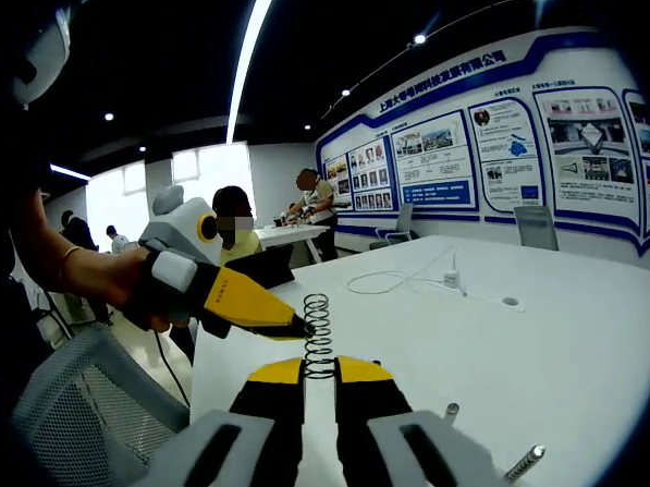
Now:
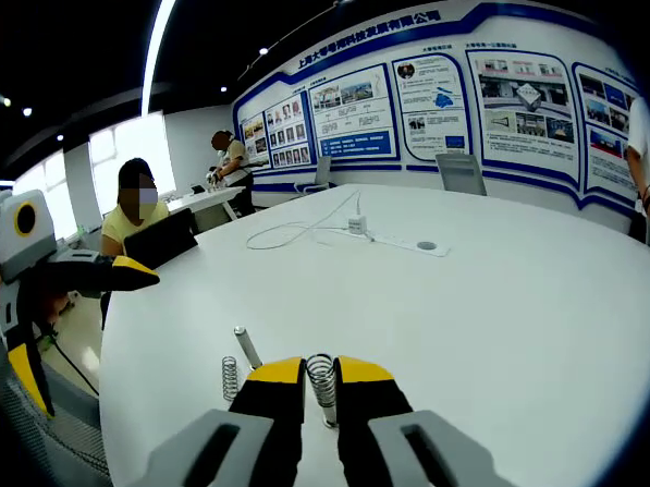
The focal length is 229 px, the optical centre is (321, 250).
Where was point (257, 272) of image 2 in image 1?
[364, 315]
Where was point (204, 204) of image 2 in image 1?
[288, 238]
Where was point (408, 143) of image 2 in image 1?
[487, 193]
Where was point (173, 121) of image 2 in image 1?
[257, 153]
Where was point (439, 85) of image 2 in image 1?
[513, 132]
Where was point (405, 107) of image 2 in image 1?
[483, 156]
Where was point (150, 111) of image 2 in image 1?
[235, 140]
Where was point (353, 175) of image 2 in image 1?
[434, 225]
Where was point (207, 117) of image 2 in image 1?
[290, 152]
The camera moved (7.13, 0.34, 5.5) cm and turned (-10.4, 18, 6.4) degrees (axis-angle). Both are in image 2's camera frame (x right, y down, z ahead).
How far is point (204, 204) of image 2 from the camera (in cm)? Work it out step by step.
In image 1: (288, 238)
Lens distortion: too large to triangulate
Depth by eye ~ 194.9 cm
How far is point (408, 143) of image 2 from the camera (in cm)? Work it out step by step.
In image 1: (487, 193)
Lens distortion: too large to triangulate
Depth by eye ~ 193.9 cm
